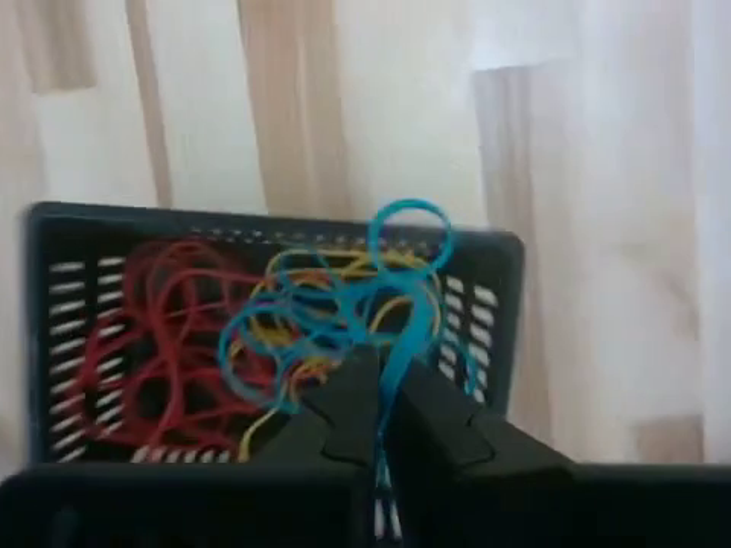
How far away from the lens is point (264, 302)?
19.5 centimetres

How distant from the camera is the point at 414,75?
0.659ft

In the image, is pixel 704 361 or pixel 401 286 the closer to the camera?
pixel 401 286

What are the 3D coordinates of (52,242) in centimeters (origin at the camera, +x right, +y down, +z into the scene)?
(-10.1, -1.0, 15.1)

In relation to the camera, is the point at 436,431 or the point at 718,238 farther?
the point at 718,238

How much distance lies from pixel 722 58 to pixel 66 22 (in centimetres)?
26.4

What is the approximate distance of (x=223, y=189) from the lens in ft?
0.658

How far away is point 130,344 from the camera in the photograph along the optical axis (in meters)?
0.192

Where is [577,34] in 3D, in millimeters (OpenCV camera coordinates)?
(85, -96, 204)

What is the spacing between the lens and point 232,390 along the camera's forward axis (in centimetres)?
19.8

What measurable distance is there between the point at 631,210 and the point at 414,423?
0.179 m

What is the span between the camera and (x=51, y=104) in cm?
19.1

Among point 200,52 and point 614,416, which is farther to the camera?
point 614,416

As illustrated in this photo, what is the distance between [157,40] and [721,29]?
0.226m

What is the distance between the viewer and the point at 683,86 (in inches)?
8.24

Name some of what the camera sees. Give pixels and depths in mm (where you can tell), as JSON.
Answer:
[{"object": "blue band", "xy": [408, 282]}, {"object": "black bin", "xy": [116, 274], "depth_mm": 187}]

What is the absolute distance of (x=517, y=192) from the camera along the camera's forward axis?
210 mm

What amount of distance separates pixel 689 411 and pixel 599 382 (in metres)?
0.043
